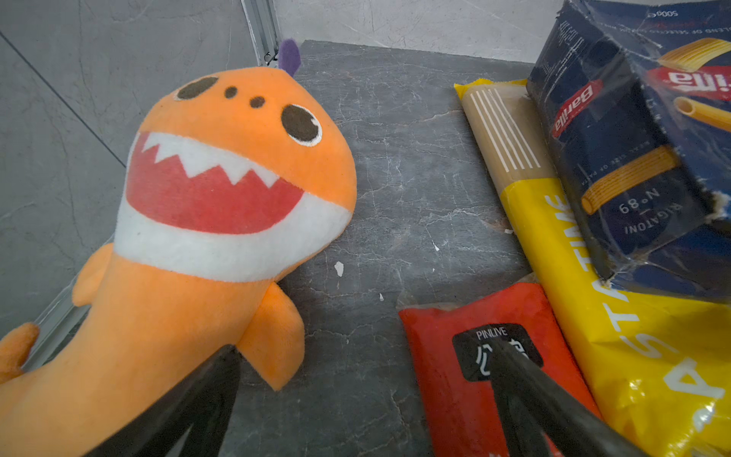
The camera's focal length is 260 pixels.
Q: Which vertical edge of the picture, left or right, is nearest to the orange shark plush at (206,198)?
Options: right | left
A: left
Q: For someone behind the camera facing the same way, is the orange shark plush at (206,198) on their left-hand side?
Options: no | yes
A: yes
